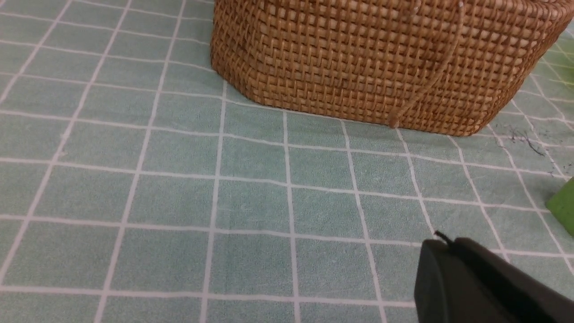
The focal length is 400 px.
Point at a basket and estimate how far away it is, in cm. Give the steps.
Location: (359, 58)
Edges: (212, 68), (533, 68)
Apparent size = 533 − 212 = 321 px
Physical size ≈ 25.2 cm
Depth = focal length × physical size ÷ apparent size = 400 × 25.2 ÷ 321 = 31.4 cm
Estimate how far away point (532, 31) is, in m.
0.277
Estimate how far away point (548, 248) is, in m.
0.279
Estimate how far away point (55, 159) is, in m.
0.240
